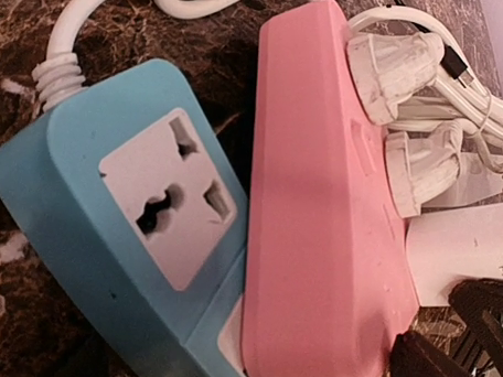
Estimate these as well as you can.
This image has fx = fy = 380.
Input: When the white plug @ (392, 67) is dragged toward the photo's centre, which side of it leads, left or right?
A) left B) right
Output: A
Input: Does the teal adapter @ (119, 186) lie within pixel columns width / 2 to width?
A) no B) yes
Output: A
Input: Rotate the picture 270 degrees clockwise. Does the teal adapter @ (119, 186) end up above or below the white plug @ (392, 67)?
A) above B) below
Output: B
